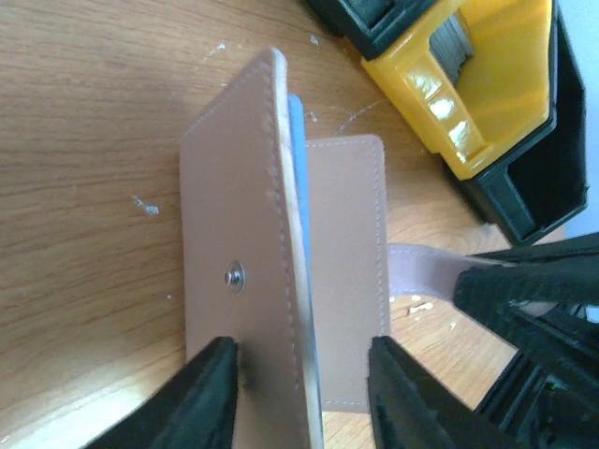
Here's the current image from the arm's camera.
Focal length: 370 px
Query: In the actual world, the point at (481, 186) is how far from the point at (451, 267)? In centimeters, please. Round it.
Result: Estimated: 17 cm.
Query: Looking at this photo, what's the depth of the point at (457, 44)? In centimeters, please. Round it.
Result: I'd say 29 cm.
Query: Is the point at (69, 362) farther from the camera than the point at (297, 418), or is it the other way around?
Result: I think the point at (69, 362).
